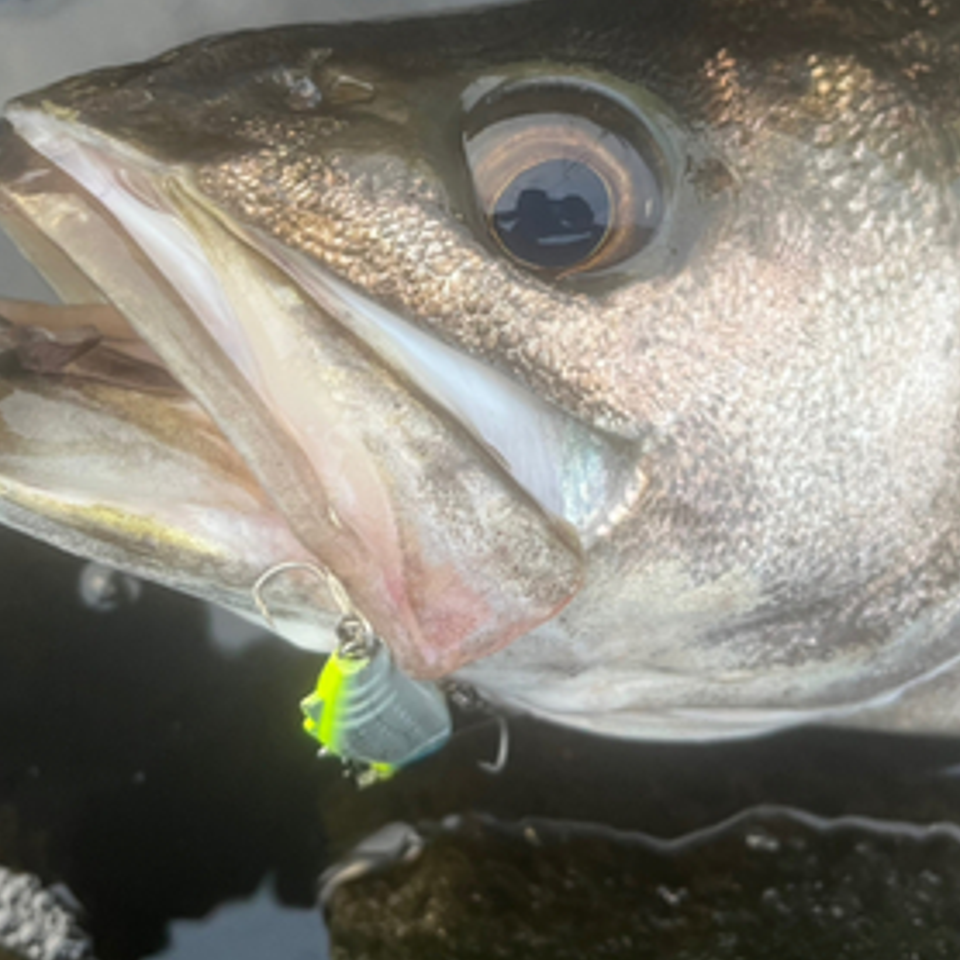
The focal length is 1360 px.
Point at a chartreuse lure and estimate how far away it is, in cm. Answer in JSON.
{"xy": [367, 695], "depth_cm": 13.4}
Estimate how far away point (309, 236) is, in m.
0.118
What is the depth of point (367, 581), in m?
0.120
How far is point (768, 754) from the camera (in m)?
0.202
